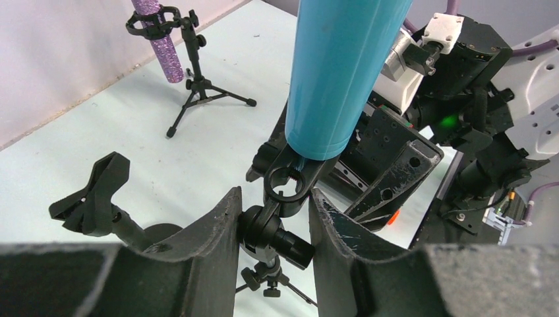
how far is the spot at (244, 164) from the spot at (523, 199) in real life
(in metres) 0.536
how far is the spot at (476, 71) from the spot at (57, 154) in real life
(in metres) 0.673
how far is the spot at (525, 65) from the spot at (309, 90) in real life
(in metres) 0.296
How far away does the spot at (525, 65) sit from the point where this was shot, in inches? 10.9
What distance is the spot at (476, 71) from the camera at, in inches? 9.2
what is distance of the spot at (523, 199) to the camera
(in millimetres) 535
